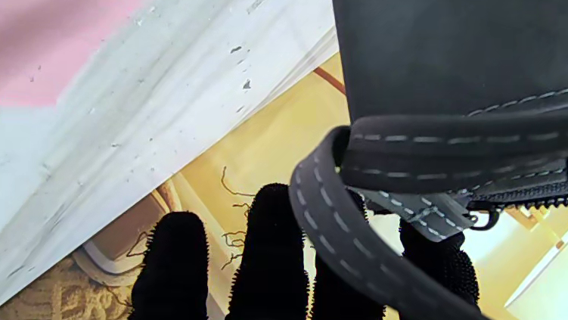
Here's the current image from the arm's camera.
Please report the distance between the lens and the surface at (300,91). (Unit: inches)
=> 23
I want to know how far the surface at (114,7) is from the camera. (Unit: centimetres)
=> 22
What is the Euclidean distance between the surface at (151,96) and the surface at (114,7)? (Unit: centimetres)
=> 11
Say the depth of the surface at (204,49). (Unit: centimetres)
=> 32
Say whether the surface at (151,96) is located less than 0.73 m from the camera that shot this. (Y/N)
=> Y
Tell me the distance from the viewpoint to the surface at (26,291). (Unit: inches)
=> 20
